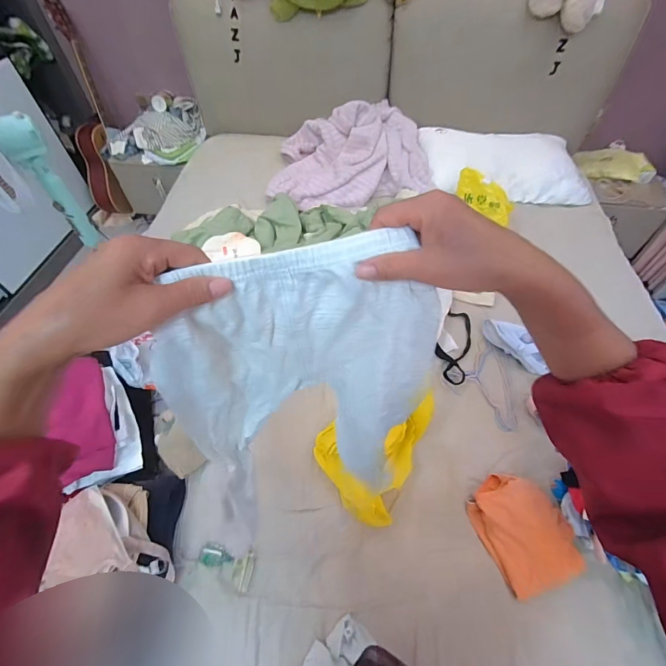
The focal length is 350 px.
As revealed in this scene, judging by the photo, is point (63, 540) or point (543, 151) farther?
point (543, 151)

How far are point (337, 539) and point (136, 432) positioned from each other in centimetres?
49.3

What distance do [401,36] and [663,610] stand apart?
6.266 ft

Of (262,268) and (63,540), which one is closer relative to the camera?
(262,268)

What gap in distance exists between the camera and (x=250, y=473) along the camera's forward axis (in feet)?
1.752

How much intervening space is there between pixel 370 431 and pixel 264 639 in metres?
0.529

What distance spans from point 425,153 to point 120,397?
1432mm

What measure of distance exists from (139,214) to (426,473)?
8.179 feet

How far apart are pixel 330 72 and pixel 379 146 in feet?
1.468

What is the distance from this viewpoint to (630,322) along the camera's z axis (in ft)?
4.458

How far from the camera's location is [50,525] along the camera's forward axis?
248 mm

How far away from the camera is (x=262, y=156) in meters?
1.587

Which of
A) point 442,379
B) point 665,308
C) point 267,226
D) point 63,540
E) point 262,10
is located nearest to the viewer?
point 63,540

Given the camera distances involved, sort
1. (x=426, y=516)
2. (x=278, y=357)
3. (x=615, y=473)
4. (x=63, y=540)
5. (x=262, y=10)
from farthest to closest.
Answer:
(x=262, y=10), (x=426, y=516), (x=63, y=540), (x=278, y=357), (x=615, y=473)

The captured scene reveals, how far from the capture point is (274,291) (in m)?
0.293

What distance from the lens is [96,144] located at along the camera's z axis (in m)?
2.091

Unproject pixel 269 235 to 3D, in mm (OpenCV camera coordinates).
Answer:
(-222, -341, 1228)

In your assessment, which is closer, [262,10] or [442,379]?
[442,379]

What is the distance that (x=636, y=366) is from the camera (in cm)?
22.4

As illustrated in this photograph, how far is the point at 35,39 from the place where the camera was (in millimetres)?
1923

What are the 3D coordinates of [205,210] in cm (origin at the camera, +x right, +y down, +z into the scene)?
(-51.1, -49.1, 141.1)

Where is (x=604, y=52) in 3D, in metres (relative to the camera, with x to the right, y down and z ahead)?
(1.087, -1.120, 1.366)

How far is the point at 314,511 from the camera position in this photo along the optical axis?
2.472 feet
